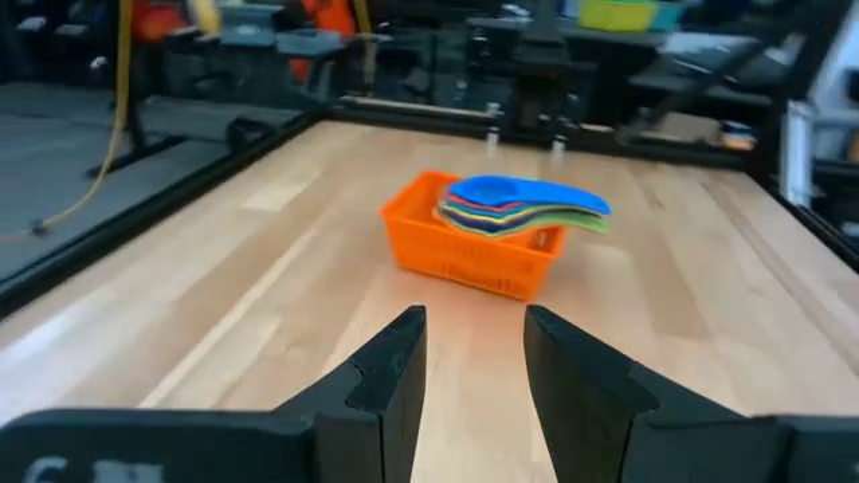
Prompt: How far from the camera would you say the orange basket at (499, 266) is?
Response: 35.2 cm

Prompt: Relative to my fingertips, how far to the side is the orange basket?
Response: Right: 4.3 cm

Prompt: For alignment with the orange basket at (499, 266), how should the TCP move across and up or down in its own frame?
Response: Right: 4.3 cm, down: 8.0 cm

